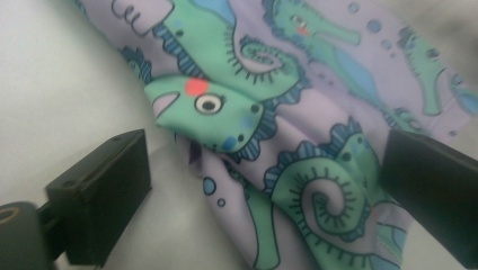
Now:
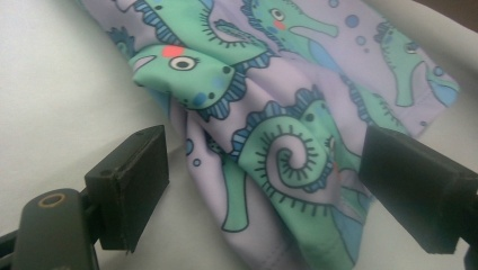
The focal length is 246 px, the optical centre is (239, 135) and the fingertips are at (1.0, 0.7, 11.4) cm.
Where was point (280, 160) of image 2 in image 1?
[316, 202]
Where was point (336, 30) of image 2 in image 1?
[359, 37]
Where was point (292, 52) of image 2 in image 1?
[320, 62]
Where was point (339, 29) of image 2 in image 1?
[363, 35]
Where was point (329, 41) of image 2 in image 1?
[354, 47]
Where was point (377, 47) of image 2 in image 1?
[400, 54]
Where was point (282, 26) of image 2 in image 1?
[306, 33]
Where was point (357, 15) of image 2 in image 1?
[379, 19]
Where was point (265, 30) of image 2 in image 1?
[290, 40]
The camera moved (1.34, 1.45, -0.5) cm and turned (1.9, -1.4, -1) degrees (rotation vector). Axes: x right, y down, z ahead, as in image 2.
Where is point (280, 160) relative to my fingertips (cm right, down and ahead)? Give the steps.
Match in image 1: (316, 202)
Lens distortion: small
Without the rotation = (316, 202) rotated by (-1.9, 1.4, 1) degrees = (322, 213)
Shift in y = 213 − 160 = 53 px
Pixels from centre = 213 − 135 = 78 px
Depth = (focal length × move down − pixels from centre × move ahead) / shift = (246 × 1.45 − 78 × (-0.5)) / 53 = (356.7 − (-39)) / 53 = 395.7 / 53 = 7.5 cm
Right of the camera = (x − centre x) × depth / focal length = (280 − 239) × 7.5 / 246 = 1.2 cm
Down from the camera = (y − centre y) × depth / focal length = (160 − 135) × 7.5 / 246 = 0.8 cm
From the fingertips = (right, down, depth) − fingertips = (1.2, 0.8, 7.5) − (1.0, 0.7, 11.4) = (0.2, 0.1, -3.9) cm
Between the fingers? maybe
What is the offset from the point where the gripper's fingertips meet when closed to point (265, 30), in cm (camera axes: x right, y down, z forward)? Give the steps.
Match in image 1: (290, 40)
Lens distortion: small
Without the rotation = (290, 40) rotated by (-1.9, 1.4, 1) degrees = (297, 50)
Shift in x = 297 − 265 = 32 px
Pixels from centre = 297 − 239 = 58 px
Depth = (focal length × move right − pixels from centre × move ahead) / shift = (246 × 1.34 − 58 × (-0.5)) / 32 = (329.64 − (-29)) / 32 = 358.64 / 32 = 11.2 cm
Right of the camera = (x − centre x) × depth / focal length = (265 − 239) × 11.2 / 246 = 1.2 cm
Down from the camera = (y − centre y) × depth / focal length = (30 − 135) × 11.2 / 246 = -4.8 cm
From the fingertips = (right, down, depth) − fingertips = (1.2, -4.8, 11.2) − (1.0, 0.7, 11.4) = (0.2, -5.5, -0.2) cm
Between the fingers? no
